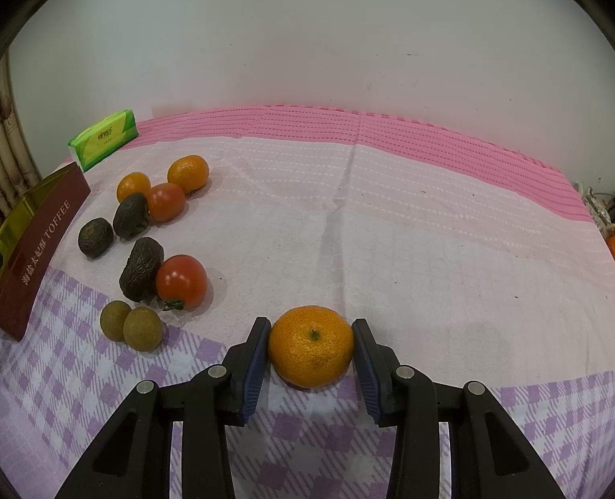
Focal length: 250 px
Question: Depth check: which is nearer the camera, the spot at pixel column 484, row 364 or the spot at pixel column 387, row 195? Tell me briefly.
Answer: The spot at pixel column 484, row 364, I think.

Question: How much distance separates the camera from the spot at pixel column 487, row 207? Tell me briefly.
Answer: 20.5 centimetres.

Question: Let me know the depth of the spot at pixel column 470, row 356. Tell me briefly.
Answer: It's roughly 11.0 centimetres from the lens.

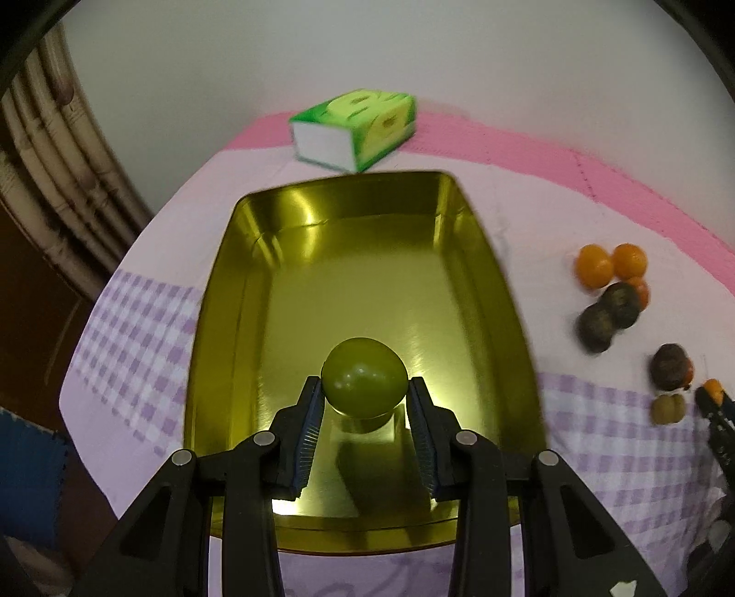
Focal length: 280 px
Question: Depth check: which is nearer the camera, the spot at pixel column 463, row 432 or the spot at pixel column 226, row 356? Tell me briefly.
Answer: The spot at pixel column 463, row 432, I think.

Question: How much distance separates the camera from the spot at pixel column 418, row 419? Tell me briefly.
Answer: 9.1 centimetres.

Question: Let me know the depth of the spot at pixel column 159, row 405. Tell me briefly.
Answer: It's roughly 16.4 centimetres from the lens.

